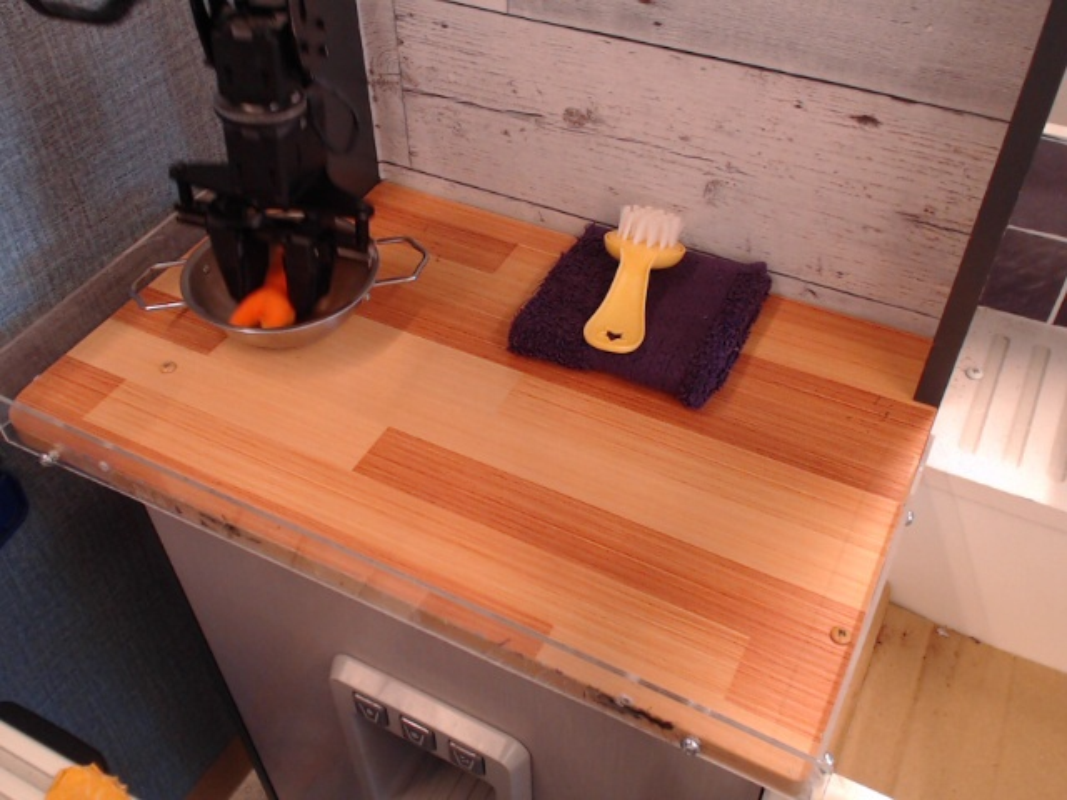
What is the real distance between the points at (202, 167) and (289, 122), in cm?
7.0
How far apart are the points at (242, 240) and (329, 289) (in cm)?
4.9
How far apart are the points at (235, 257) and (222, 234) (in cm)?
1.4
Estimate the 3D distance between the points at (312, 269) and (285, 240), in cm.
2.1
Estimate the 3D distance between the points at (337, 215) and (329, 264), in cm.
4.7
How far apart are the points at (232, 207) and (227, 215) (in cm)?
0.6
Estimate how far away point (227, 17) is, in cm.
42.2
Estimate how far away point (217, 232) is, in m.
0.481
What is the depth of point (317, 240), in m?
0.472
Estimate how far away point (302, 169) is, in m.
0.470
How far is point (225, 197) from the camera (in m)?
0.484
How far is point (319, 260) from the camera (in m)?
0.480
